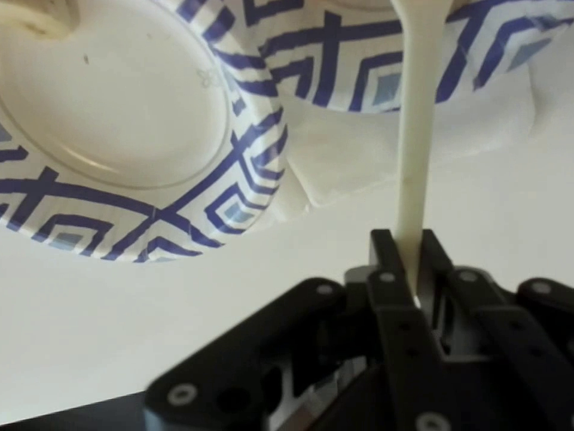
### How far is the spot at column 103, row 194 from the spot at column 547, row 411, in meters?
0.207 meters

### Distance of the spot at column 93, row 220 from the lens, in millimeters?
217 millimeters

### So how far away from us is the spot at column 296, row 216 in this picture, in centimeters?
24.7 centimeters

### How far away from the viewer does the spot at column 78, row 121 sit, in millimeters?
205 millimeters

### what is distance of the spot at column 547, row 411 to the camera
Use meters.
0.069 meters

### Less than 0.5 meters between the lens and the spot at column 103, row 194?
yes

